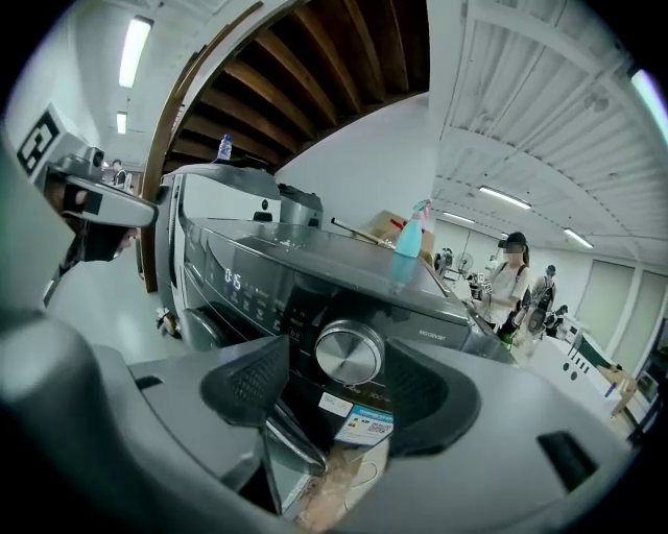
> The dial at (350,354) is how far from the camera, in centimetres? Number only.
13.3
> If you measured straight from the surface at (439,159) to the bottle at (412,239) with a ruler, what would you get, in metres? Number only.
3.169
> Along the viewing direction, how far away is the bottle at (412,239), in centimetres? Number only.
48.7
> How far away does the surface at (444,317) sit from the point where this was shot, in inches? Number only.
4.7
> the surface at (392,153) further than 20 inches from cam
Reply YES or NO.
YES
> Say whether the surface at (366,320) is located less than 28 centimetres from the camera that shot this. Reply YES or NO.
YES
